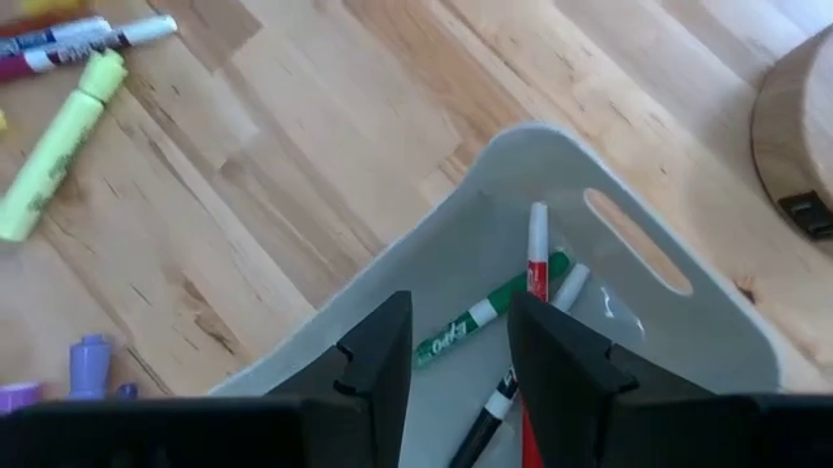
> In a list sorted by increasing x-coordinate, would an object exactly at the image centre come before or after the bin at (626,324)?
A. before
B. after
A
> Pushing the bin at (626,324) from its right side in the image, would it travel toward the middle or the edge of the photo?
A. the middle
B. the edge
A
